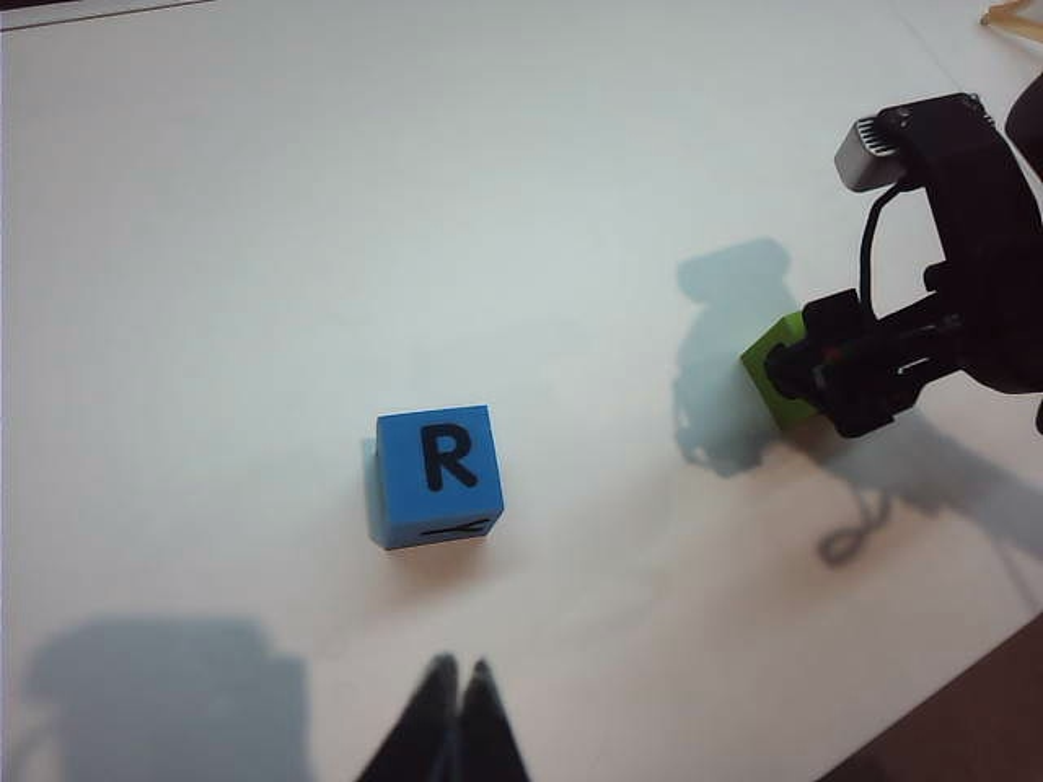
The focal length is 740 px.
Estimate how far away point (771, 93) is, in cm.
54.7
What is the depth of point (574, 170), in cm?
47.7
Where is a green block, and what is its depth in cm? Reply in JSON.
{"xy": [761, 359], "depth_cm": 42.9}
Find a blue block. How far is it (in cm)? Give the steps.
Location: (437, 473)
Opposite edges: (382, 483), (496, 468)
Apparent span = sqrt((496 - 382)**2 + (483 - 468)**2) = 115 px
Real span ~ 5.1 cm
Depth = focal length * real span / apparent span = 740 * 5.1 / 115 = 32.8 cm
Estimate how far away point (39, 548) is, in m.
0.324
